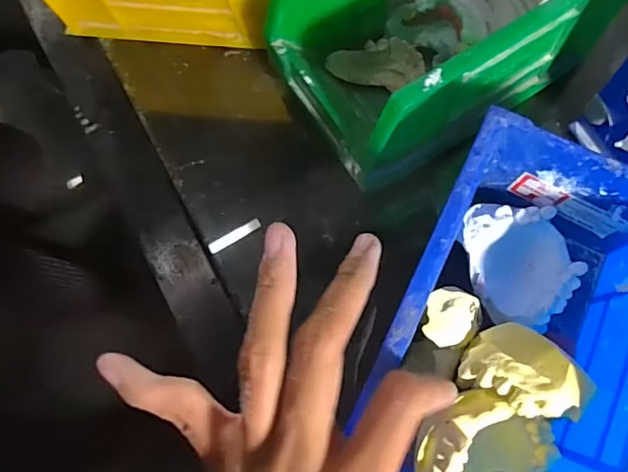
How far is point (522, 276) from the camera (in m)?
0.24
